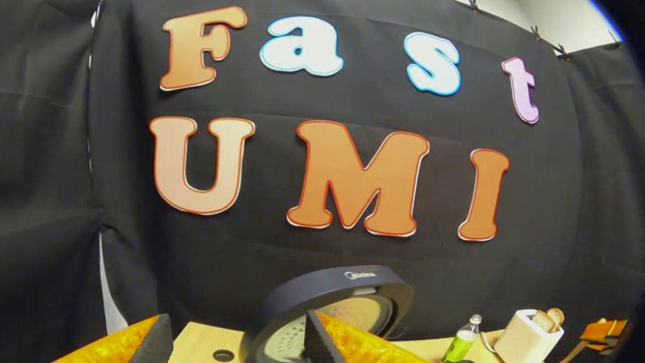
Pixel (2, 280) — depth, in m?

Roughly 0.293 metres

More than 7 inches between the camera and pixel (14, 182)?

Yep

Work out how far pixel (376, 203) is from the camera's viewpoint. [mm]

Roughly 782 millimetres

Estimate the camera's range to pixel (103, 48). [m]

Roughly 0.700 metres

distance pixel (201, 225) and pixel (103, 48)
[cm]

Roughly 81.7 centimetres

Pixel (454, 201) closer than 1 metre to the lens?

Yep

